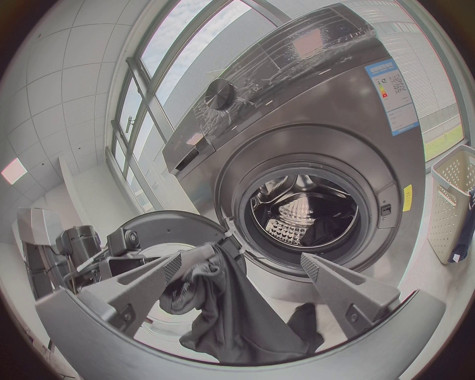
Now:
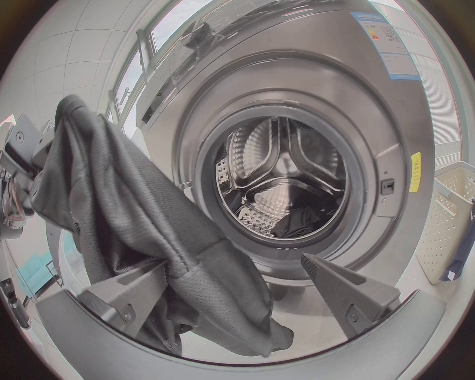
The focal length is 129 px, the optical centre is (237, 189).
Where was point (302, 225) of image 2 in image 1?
[325, 233]
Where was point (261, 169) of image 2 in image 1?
[282, 186]
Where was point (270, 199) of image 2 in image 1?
[293, 209]
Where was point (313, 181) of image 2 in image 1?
[328, 190]
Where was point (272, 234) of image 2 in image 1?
[301, 243]
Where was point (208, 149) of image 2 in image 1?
[249, 196]
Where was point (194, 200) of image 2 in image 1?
[240, 231]
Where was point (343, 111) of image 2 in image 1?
[351, 165]
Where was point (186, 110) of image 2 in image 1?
[224, 166]
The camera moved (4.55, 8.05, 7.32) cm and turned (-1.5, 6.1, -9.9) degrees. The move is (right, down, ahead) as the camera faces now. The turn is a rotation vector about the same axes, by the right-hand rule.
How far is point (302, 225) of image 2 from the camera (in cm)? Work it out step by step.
Match in image 1: (325, 233)
Lens distortion: too large to triangulate
Estimated depth ≈ 31.4 cm
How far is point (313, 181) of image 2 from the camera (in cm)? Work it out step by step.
Match in image 1: (328, 190)
Lens distortion: too large to triangulate
Estimated depth ≈ 41.8 cm
